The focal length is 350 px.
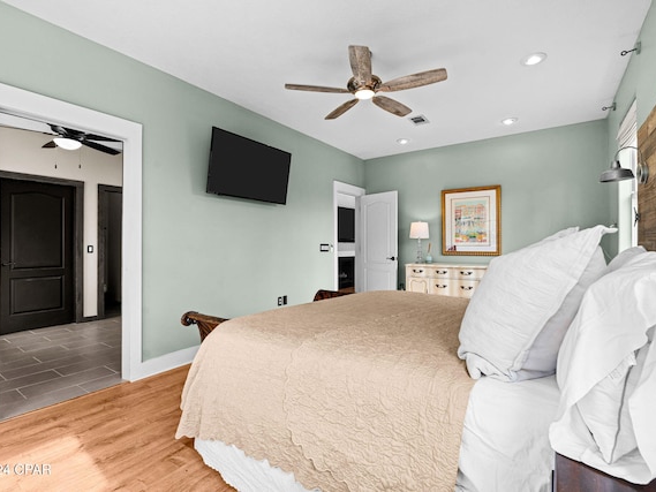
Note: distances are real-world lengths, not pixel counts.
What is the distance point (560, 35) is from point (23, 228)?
20.6 ft

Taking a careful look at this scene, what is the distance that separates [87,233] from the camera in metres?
5.30

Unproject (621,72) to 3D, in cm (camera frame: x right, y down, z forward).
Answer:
(252, -149, 297)

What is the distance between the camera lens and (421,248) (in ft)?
17.7

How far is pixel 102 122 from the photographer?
2.70 meters

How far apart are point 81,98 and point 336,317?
242cm

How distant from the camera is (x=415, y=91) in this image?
3402 millimetres

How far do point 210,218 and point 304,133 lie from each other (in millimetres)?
1902

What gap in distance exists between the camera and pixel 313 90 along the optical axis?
2748mm

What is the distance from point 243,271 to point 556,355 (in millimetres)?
3249

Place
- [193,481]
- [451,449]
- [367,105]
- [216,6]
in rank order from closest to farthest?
[451,449] → [193,481] → [216,6] → [367,105]

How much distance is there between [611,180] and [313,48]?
226cm

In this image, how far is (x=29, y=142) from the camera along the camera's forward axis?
15.4ft

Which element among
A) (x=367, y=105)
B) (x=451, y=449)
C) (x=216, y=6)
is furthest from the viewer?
(x=367, y=105)

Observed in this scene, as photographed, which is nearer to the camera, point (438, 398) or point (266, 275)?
point (438, 398)

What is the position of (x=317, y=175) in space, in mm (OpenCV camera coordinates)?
(-141, -991, 5009)

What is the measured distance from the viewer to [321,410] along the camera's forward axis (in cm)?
127

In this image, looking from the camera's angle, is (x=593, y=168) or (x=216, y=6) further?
(x=593, y=168)

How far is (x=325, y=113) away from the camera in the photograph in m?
4.03

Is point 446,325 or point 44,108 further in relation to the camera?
point 44,108

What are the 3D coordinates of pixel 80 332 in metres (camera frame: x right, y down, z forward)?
(-3.15, 1.10, 4.60)

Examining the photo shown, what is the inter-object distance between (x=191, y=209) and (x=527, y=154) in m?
4.17

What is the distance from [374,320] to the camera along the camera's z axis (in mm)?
1892
